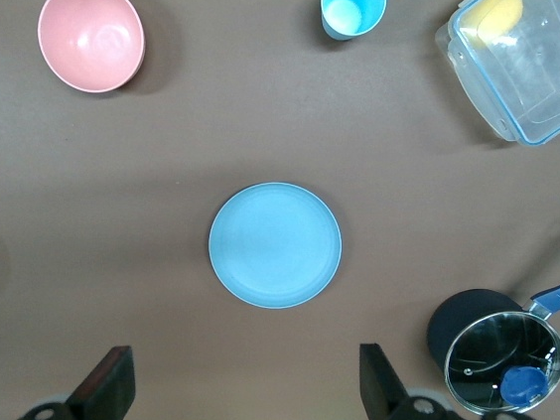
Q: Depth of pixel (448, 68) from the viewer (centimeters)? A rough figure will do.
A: About 56 centimeters.
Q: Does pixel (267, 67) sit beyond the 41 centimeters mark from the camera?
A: Yes.
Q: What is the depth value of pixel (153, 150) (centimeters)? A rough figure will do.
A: About 58 centimeters.
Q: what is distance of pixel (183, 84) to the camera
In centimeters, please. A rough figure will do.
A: About 56 centimeters.
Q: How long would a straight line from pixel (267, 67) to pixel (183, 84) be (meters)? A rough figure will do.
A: About 0.13 meters.
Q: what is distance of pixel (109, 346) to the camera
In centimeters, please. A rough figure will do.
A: About 65 centimeters.
